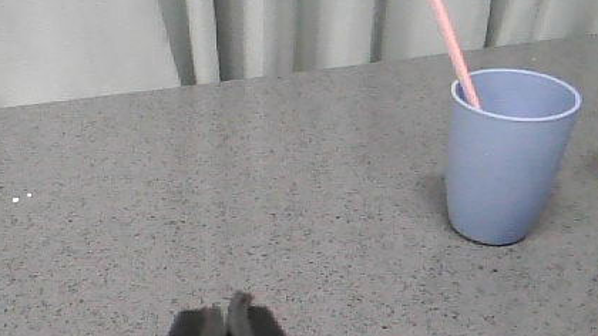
lens-to-blue cup at (507, 145) distance: 43.5 centimetres.
the blue cup at (507, 145) major axis length: 11.9 centimetres.
